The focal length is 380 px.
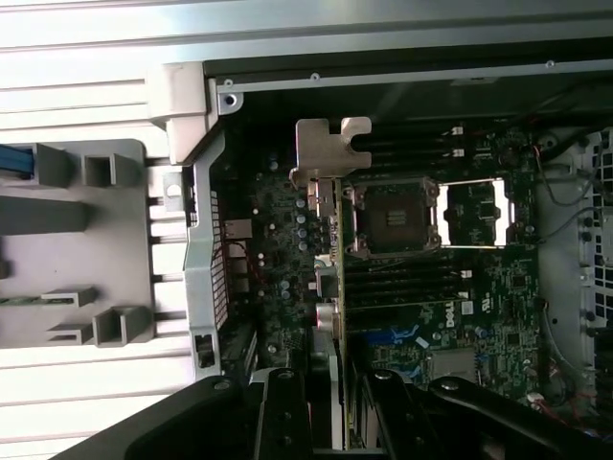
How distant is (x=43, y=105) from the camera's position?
1.236 feet

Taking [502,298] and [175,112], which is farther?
[502,298]

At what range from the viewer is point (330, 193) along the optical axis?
5.58 inches

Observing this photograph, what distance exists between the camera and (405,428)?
0.080 m

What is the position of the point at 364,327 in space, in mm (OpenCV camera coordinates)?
(58, 91, 373)

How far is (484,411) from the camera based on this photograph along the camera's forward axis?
0.295 ft

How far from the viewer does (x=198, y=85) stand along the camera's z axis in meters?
0.212

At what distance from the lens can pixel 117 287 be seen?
0.382m

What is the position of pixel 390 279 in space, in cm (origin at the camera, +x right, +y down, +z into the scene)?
(8.3, 4.4, 36.9)

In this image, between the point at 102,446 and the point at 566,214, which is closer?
the point at 102,446

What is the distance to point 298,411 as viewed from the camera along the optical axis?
0.288 ft

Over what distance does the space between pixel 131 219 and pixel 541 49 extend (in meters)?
0.365

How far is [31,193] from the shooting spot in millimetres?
375

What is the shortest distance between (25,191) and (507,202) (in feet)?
1.498

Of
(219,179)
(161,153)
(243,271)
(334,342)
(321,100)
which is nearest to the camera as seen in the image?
(334,342)

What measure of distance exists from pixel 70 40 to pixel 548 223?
0.516 m

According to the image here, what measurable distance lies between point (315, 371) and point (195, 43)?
36.0cm

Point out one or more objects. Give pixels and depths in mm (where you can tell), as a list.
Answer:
- CPU socket (393, 216): 367 mm
- gpu (330, 219)
